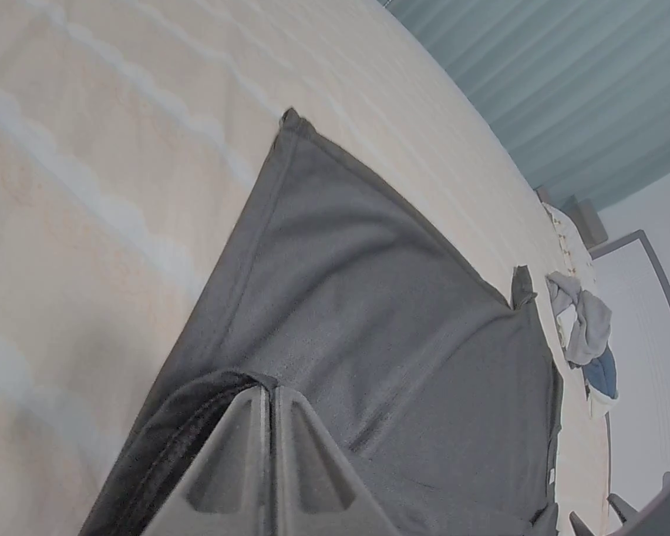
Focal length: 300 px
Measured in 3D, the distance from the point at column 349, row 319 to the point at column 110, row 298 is 13.0 cm.
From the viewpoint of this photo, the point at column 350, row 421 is 16.3 cm away.
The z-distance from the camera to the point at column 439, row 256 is 30.0 cm.
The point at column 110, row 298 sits 10.0 cm from the camera.
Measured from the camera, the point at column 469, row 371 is 27.4 cm away.
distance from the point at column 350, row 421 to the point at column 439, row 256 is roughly 19.0 cm
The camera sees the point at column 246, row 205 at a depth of 16.4 cm.
